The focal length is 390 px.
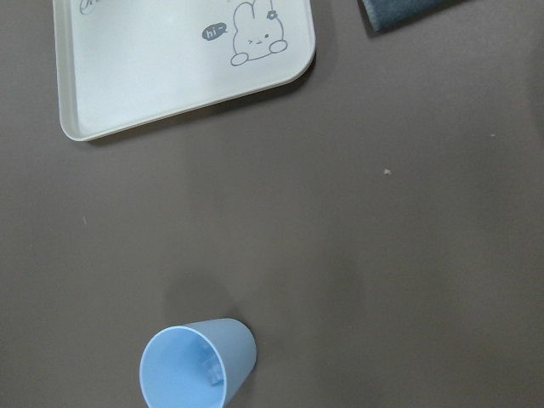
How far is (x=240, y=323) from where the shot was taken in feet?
1.205

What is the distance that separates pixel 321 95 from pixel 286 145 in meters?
0.056

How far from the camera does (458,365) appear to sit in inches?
12.06

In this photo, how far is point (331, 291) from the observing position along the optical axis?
0.345 m

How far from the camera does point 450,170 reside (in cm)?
31.9

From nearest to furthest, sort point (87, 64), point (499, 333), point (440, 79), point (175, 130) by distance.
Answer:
point (499, 333) < point (440, 79) < point (175, 130) < point (87, 64)

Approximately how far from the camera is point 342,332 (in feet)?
1.113

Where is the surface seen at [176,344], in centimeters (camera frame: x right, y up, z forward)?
(-8.3, -12.2, 33.8)

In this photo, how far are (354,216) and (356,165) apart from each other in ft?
0.147

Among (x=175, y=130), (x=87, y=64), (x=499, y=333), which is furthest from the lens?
(x=87, y=64)

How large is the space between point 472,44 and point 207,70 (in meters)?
0.244

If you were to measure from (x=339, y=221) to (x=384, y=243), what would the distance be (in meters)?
0.042

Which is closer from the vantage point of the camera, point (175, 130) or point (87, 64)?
point (175, 130)

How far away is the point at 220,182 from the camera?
0.391 m

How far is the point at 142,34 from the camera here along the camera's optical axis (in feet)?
1.434

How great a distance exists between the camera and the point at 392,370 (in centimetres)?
32.3

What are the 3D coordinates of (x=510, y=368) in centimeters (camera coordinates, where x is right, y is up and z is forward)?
(17.8, -12.4, 29.4)

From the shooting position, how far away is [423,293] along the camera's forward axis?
31.9 cm

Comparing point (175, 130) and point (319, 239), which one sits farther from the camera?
point (175, 130)

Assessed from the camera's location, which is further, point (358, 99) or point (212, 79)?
point (212, 79)

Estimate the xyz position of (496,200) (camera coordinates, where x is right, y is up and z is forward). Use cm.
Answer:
(17.4, 0.2, 30.6)

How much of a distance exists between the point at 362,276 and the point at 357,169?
0.305 feet

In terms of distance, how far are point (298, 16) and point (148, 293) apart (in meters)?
0.315
